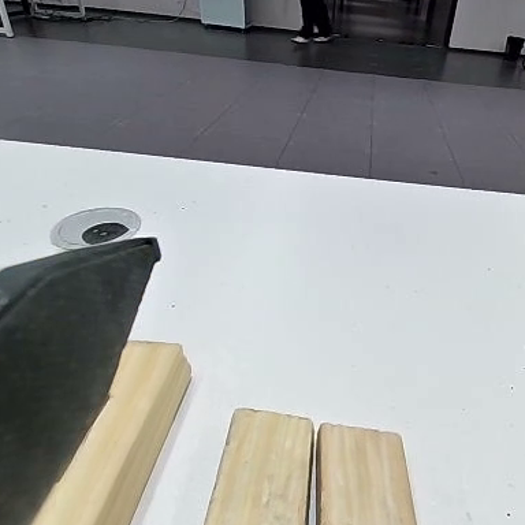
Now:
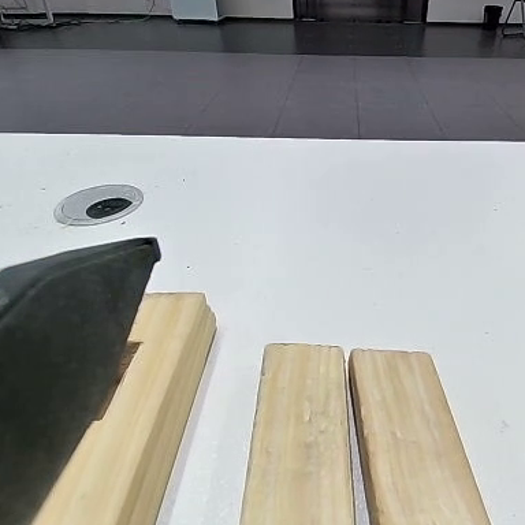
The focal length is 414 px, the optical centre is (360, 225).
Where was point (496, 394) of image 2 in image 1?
[465, 481]
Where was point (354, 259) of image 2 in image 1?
[341, 311]
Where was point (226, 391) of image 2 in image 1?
[191, 451]
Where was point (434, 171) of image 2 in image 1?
[432, 220]
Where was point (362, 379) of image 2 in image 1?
[327, 459]
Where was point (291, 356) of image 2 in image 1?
[259, 425]
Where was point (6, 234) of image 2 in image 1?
[1, 252]
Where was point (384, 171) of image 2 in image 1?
[383, 216]
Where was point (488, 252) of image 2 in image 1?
[476, 316]
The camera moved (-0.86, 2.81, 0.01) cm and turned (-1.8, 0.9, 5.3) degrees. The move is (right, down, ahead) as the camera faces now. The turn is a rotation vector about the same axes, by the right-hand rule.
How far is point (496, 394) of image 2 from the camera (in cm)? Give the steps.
Match in image 1: (465, 481)
Lens distortion: small
Corrected for the turn = (465, 481) rotated by (1.8, -0.9, -5.3) degrees = (478, 452)
Parallax in y = 452 − 394 = 58 px
Pixels from centre = 452 − 225 = 227 px
Depth = (focal length × move down − pixels from centre × move ahead) / parallax = (414 × 2.81 − 227 × 0.01) / 58 = (1163.34 − 2.27) / 58 = 1161.07 / 58 = 20.0 cm
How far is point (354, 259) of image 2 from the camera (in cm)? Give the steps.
Match in image 1: (341, 311)
Lens distortion: small
Corrected for the turn = (341, 311) rotated by (1.8, -0.9, -5.3) degrees = (342, 299)
Parallax in y = 299 − 259 = 40 px
Pixels from centre = 299 − 225 = 74 px
Depth = (focal length × move down − pixels from centre × move ahead) / parallax = (414 × 2.81 − 74 × 0.01) / 40 = (1163.34 − 0.74) / 40 = 1162.6 / 40 = 29.1 cm
